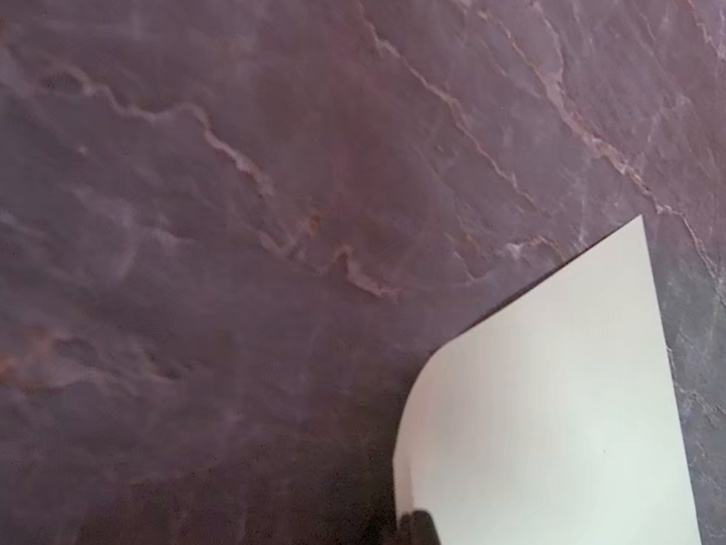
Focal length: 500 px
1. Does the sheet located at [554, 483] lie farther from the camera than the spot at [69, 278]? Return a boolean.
True
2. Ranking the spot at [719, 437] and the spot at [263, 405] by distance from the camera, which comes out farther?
The spot at [719, 437]
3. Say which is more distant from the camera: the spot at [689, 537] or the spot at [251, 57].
The spot at [689, 537]
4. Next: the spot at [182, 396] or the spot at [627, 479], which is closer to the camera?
The spot at [182, 396]
